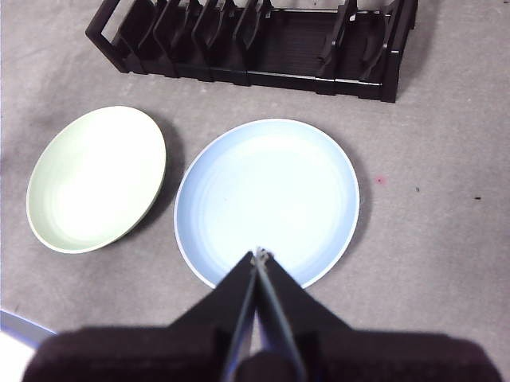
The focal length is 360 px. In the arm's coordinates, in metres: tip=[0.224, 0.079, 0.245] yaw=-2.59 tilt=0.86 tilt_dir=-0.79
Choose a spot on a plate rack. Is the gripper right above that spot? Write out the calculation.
Plate rack: at (255, 40)
Spot straight below the gripper: (323, 326)
Gap right in the image ≈ -0.062 m
Gap up in the image ≈ 0.355 m
Image right, in the arm's axes = (cos(yaw), sin(yaw)) = (cos(-2.59), sin(-2.59)) = (-0.852, -0.524)
Image up, in the arm's axes = (-sin(yaw), cos(yaw)) = (0.524, -0.852)
Move = gap right × image right + gap up × image up = -0.062 × (-0.852, -0.524) + 0.355 × (0.524, -0.852) = (0.239, -0.270) m
New position = tip + move = (0.224, 0.079) + (0.239, -0.270) = (0.463, -0.191) m
Distance to move = √(0.239² + (-0.270)²) = 0.361 m
Lined up (within 0.02 m)? 0.361 ≥ 0.02, so no
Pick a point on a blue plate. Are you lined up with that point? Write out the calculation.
Blue plate: at (268, 199)
Spot straight below the gripper: (323, 326)
Gap right in the image ≈ -0.051 m
Gap up in the image ≈ 0.133 m
Image right, in the arm's axes = (cos(yaw), sin(yaw)) = (cos(-2.59), sin(-2.59)) = (-0.852, -0.524)
Image up, in the arm's axes = (-sin(yaw), cos(yaw)) = (0.524, -0.852)
Move = gap right × image right + gap up × image up = -0.051 × (-0.852, -0.524) + 0.133 × (0.524, -0.852) = (0.113, -0.087) m
New position = tip + move = (0.224, 0.079) + (0.113, -0.087) = (0.337, -0.008) m
Distance to move = √(0.113² + (-0.087)²) = 0.143 m
Lined up (within 0.02 m)? 0.143 ≥ 0.02, so no
